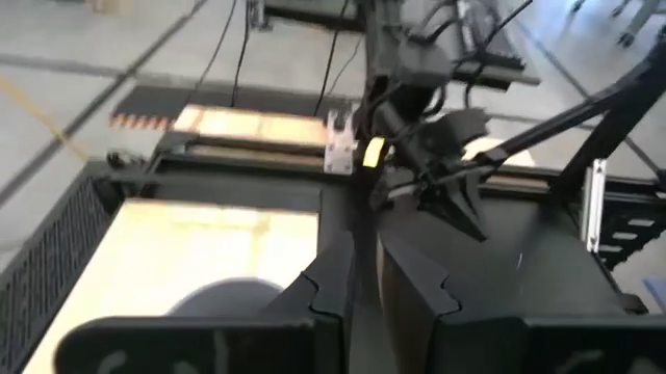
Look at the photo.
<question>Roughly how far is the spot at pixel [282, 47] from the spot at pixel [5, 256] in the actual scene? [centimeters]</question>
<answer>235.5 cm.</answer>
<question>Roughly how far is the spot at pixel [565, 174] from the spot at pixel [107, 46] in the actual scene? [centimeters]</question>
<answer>328.5 cm.</answer>
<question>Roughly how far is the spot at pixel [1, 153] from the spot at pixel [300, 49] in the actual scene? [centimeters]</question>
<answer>212.9 cm.</answer>
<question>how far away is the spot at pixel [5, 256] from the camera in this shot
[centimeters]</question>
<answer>133.1 cm.</answer>
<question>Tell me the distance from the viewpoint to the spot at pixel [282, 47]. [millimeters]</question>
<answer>2922 mm.</answer>
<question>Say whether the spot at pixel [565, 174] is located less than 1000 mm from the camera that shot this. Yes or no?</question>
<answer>Yes.</answer>
